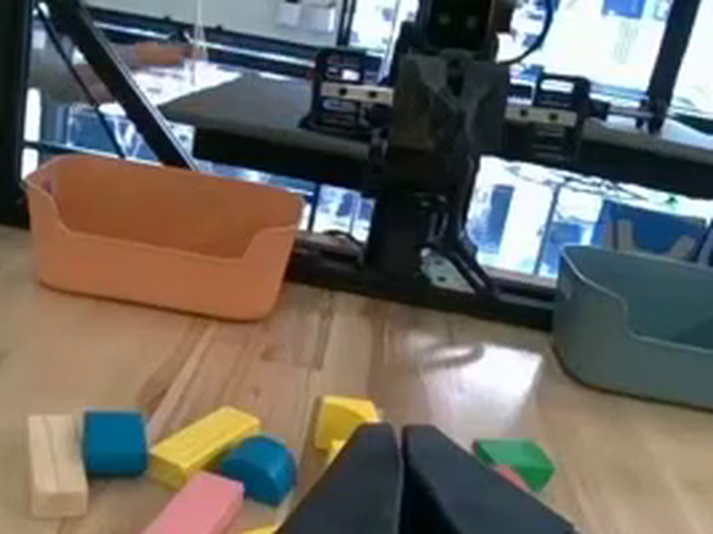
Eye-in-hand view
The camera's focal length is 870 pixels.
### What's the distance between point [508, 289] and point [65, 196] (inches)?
15.8 in

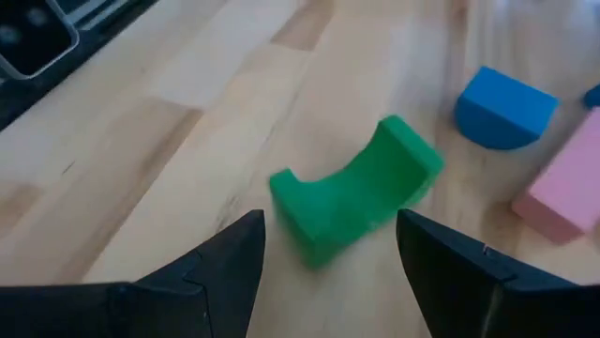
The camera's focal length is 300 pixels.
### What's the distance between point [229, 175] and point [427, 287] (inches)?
3.8 in

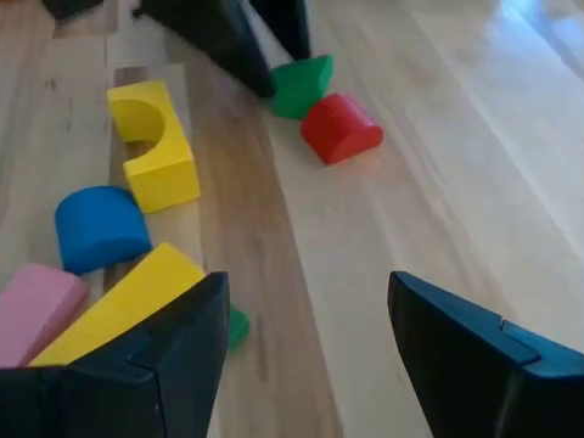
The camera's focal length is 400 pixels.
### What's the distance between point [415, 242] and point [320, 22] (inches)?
7.6 in

